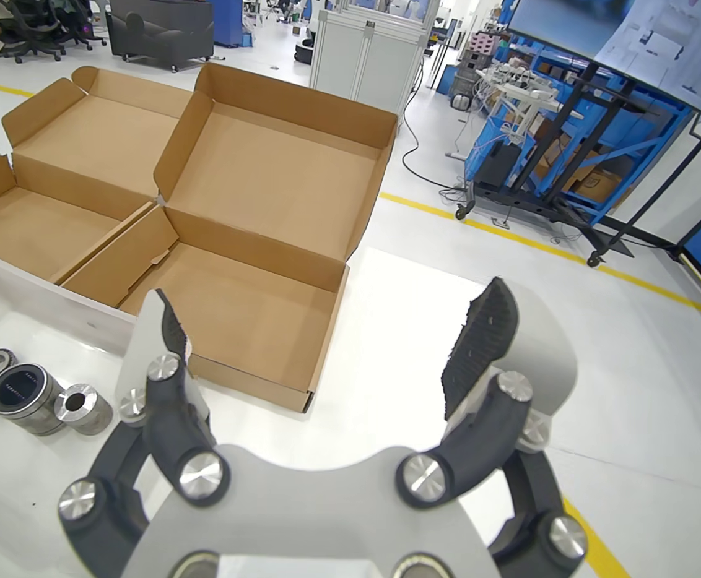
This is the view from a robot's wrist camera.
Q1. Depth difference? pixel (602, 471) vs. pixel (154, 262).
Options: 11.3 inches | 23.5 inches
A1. 23.5 inches

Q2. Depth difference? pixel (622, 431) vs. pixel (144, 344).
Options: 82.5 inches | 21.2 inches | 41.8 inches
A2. 41.8 inches

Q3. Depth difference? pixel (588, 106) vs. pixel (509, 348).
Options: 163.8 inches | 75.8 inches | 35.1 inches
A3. 75.8 inches

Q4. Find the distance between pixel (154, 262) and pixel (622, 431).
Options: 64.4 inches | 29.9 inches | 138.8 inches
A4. 64.4 inches

